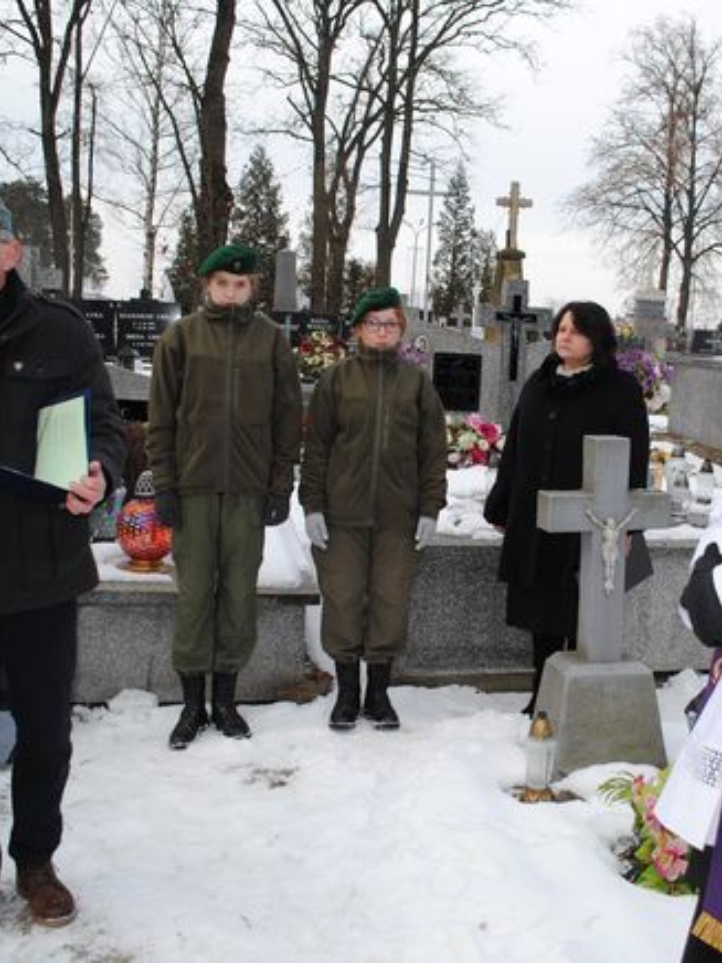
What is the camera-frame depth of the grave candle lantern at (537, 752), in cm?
420.7
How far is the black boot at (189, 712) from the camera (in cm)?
471.5
